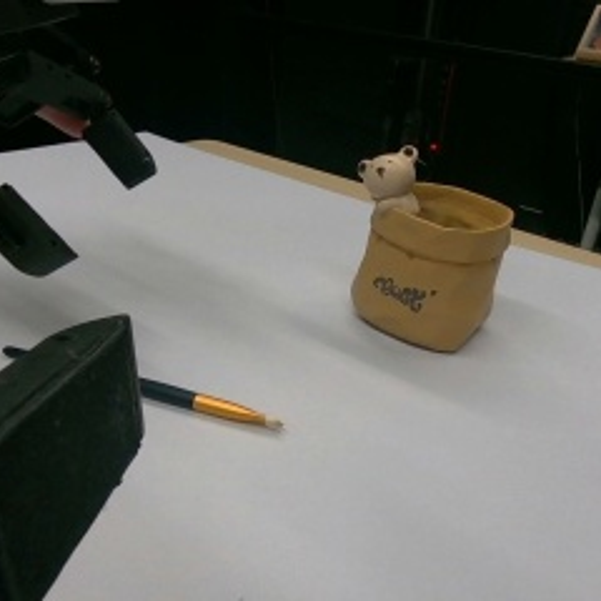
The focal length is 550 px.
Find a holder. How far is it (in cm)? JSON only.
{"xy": [431, 284], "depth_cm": 29.1}
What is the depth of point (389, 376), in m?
0.290
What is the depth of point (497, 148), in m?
2.054
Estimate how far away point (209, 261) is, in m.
0.388
